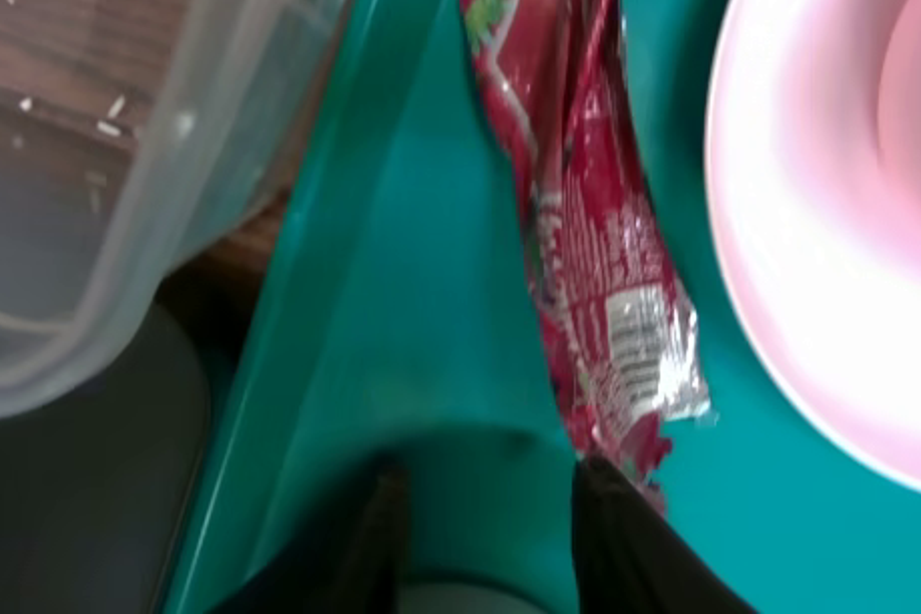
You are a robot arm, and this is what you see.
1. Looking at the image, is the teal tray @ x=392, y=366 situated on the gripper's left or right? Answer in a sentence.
Compared with the jaws, the teal tray @ x=392, y=366 is off to the left.
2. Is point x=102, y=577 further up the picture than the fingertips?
No.
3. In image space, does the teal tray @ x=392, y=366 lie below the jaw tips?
No.
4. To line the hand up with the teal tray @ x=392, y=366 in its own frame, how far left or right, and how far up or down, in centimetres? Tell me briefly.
It's 2.6 centimetres left and 2.9 centimetres down.
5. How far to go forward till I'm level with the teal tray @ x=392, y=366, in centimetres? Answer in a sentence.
The approach-axis offset between the TCP and the teal tray @ x=392, y=366 is 7.0 centimetres.
